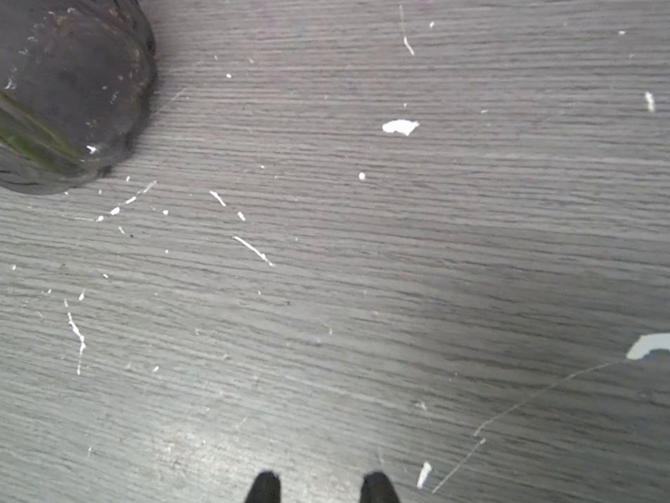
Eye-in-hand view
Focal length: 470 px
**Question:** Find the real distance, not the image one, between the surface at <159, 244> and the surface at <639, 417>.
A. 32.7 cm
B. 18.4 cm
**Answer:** B. 18.4 cm

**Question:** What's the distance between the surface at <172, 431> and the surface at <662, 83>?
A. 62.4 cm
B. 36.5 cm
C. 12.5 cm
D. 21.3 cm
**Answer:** D. 21.3 cm

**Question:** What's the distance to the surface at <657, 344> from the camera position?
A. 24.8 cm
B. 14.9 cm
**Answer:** B. 14.9 cm

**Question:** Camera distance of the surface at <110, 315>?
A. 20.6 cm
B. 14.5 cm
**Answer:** A. 20.6 cm

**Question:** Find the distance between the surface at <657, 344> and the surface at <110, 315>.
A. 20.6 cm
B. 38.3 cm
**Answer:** A. 20.6 cm

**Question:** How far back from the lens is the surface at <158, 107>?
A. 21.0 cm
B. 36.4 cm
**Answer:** A. 21.0 cm

